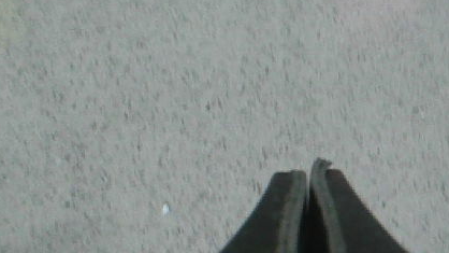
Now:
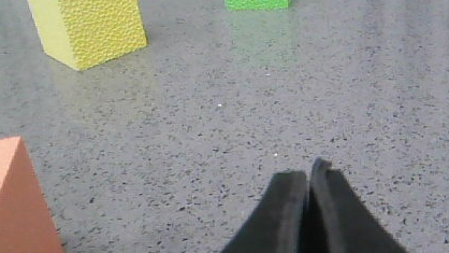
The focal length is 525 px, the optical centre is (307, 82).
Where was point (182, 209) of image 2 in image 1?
[67, 204]
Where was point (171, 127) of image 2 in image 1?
[42, 97]
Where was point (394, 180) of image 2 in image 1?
[264, 153]
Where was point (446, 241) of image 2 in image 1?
hidden
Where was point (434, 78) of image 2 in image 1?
[305, 18]
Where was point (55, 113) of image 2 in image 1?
out of view
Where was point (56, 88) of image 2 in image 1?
out of view
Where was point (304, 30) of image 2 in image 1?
out of view
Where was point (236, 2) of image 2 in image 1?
out of view
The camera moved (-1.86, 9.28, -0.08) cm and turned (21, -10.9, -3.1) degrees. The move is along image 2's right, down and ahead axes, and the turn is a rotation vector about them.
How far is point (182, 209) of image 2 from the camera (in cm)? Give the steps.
Same point in image 1: (67, 204)
Lens distortion: small
With the camera's turn undone = (67, 204) rotated by (-21, 10.9, 3.1) degrees = (140, 406)
Shift in y = 406 - 209 = 197 px
Pixels from centre = 406 - 82 = 324 px
Depth = (focal length × move down - pixels from centre × move ahead) / shift = (525 × 9.28 - 324 × (-0.08)) / 197 = (4872 - (-25.92)) / 197 = 4897.92 / 197 = 24.9 cm
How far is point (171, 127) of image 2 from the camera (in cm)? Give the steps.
Same point in image 1: (42, 97)
Lens distortion: small
With the camera's turn undone = (42, 97) rotated by (-21, 10.9, 3.1) degrees = (138, 280)
Shift in y = 280 - 127 = 153 px
Pixels from centre = 280 - 82 = 198 px
Depth = (focal length × move down - pixels from centre × move ahead) / shift = (525 × 9.28 - 198 × (-0.08)) / 153 = (4872 - (-15.84)) / 153 = 4887.84 / 153 = 31.9 cm
